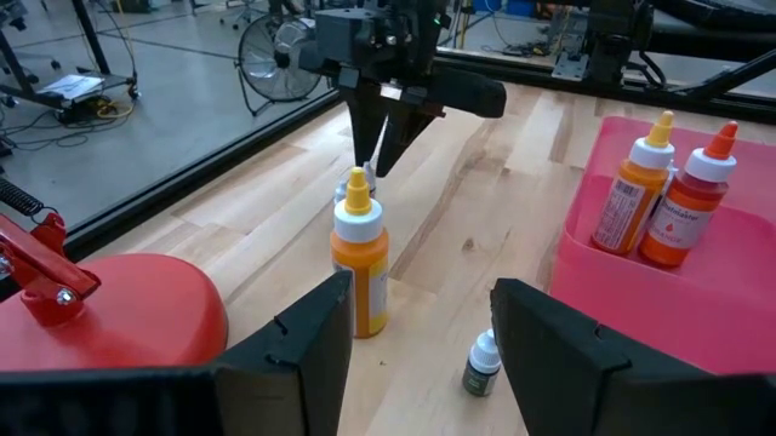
Question: Which sideways error, left or right from the camera's view, does the gripper have when the orange-topped bottle at (699, 185) is the reference?
Answer: left

Question: To find the orange-topped bottle at (699, 185) in the image after spotting the orange bottle at (359, 235), should I look left or right?
Answer: right

